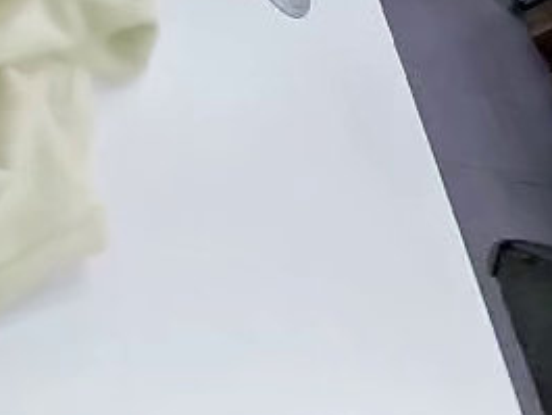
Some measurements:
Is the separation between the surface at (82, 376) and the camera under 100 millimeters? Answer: Nope
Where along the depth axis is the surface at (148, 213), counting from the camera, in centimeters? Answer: It's 21.1 centimeters away.
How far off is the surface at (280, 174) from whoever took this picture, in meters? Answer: Approximately 0.292 meters.
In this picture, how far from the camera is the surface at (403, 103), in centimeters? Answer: The camera is 44.5 centimeters from the surface at (403, 103).
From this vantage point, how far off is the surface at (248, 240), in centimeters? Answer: Looks like 25.5 centimeters.
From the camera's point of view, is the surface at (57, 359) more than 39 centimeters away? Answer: Nope
